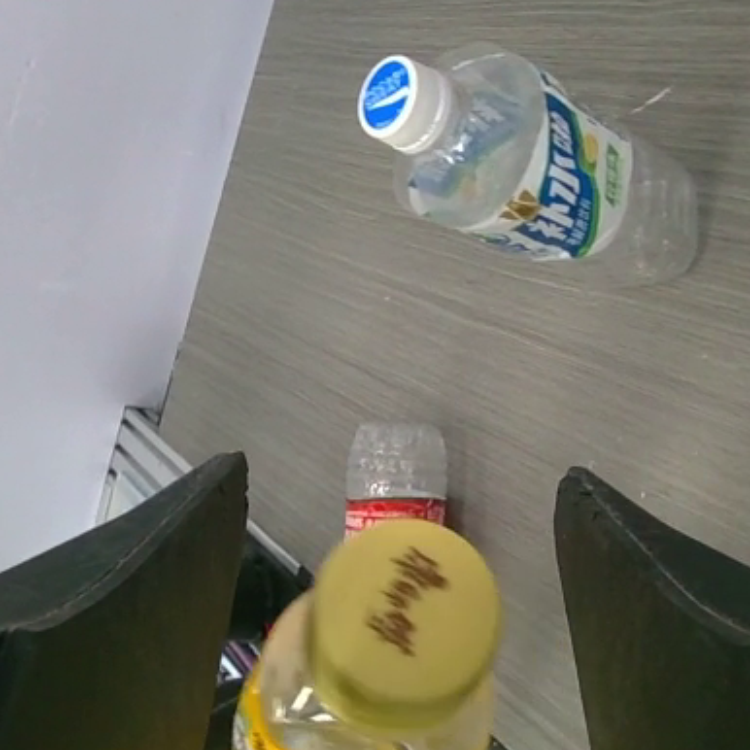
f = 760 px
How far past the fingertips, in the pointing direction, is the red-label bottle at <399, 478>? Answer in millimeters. 172
